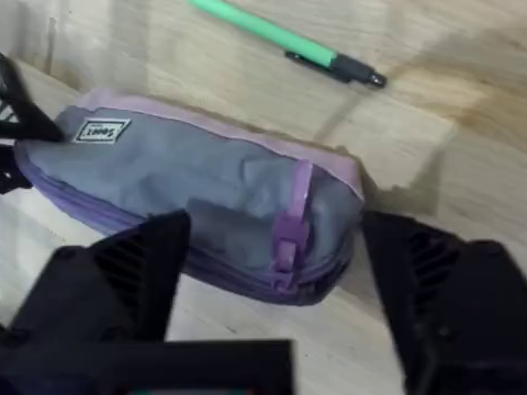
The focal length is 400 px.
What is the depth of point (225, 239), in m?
0.204
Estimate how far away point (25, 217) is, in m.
0.384
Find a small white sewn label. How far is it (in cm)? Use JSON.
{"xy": [101, 131], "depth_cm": 24.8}
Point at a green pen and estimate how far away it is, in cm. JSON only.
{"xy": [314, 55], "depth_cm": 24.1}
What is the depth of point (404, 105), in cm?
23.5
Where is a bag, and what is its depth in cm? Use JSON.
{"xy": [150, 159], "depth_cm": 22.8}
